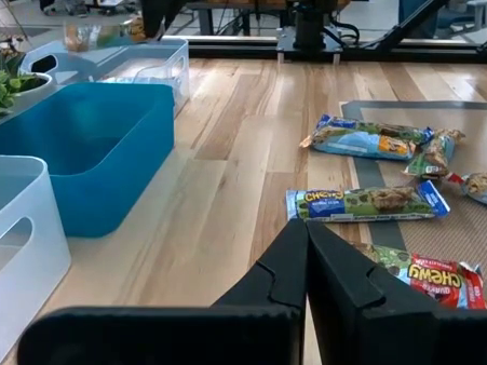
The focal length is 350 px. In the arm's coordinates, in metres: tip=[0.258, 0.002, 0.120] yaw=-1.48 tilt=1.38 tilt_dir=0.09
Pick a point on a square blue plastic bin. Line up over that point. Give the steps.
Square blue plastic bin: pixel (98, 130)
Spot straight below the gripper: below the image
Error right in the image ≈ -0.231 m
Error up in the image ≈ 0.311 m
Image right, in the arm's axes = (cos(yaw), sin(yaw)) = (cos(-1.48), sin(-1.48)) = (0.091, -0.996)
Image up, in the arm's axes = (-sin(yaw), cos(yaw)) = (0.996, 0.091)
Move = error right × image right + error up × image up = -0.231 × (0.091, -0.996) + 0.311 × (0.996, 0.091) = (0.289, 0.258) m
Goal = tip + move = (0.258, 0.002) + (0.289, 0.258) = (0.547, 0.260) m
Distance to move = √(0.289² + 0.258²) = 0.387 m
Already lined up (within 0.02 m)? 0.387 ≥ 0.02, so no
